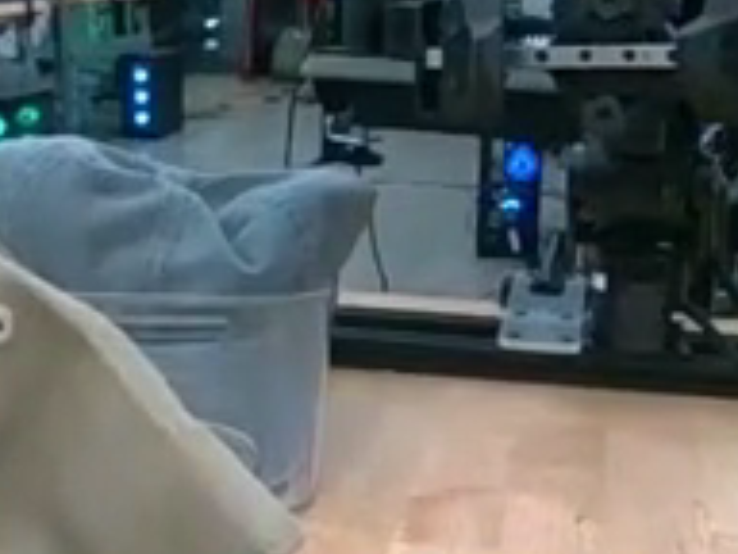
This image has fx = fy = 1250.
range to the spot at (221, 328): 57.5 centimeters
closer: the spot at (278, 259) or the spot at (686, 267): the spot at (278, 259)
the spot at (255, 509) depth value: 24.6 centimeters
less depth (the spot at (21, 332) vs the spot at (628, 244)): the spot at (21, 332)
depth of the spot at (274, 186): 63.3 centimeters
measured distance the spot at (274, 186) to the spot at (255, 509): 39.9 centimeters
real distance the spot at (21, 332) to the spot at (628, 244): 53.4 centimeters
